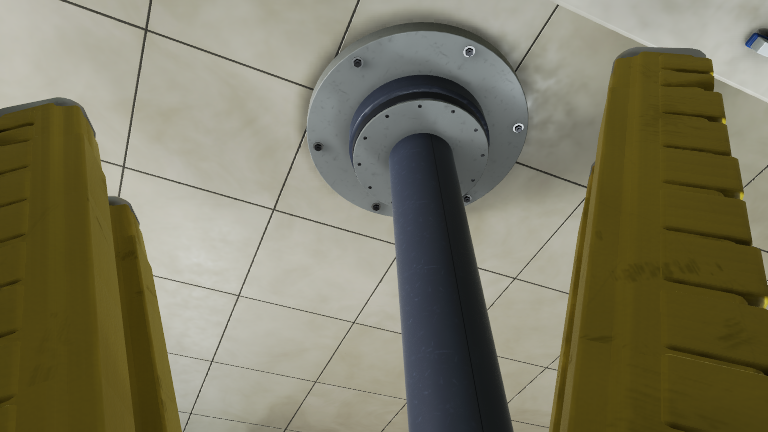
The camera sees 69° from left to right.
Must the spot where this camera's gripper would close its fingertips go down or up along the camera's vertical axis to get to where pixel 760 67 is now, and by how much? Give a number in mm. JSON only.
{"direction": "up", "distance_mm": 98}

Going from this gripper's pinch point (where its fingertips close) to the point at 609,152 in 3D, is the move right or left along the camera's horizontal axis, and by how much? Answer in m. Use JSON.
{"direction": "right", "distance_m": 0.048}

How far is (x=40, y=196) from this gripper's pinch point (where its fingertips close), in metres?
0.072

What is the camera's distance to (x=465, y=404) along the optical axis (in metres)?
0.766

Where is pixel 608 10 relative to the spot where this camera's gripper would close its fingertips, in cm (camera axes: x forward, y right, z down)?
(25.6, 16.8, -12.9)

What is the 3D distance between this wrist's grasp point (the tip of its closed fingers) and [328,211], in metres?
1.449

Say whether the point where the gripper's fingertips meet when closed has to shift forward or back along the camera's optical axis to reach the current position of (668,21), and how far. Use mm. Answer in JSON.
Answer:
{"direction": "forward", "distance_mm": 263}

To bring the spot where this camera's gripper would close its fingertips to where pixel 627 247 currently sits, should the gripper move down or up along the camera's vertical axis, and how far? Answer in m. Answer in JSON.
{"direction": "down", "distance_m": 0.022}

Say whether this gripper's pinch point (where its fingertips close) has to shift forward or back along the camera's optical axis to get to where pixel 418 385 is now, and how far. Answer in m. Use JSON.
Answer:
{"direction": "forward", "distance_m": 0.674}

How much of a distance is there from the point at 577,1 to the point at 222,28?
990mm

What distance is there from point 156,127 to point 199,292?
0.624m

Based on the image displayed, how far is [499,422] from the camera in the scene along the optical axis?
0.763 meters

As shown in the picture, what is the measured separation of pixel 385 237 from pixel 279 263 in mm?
340

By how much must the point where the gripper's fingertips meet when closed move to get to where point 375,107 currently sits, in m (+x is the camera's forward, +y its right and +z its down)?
(1.106, -0.011, -0.224)

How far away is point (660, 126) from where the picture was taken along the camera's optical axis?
103mm

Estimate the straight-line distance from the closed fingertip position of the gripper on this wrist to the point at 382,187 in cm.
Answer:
121.1

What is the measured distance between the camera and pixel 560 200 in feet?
5.225

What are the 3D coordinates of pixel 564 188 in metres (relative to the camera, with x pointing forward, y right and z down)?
(1.563, 0.502, -0.077)

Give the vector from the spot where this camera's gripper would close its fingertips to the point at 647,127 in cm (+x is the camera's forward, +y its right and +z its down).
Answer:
(-4.2, 5.6, 0.2)

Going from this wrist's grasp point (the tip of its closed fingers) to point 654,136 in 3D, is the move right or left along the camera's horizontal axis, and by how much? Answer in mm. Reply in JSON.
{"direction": "right", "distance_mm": 56}
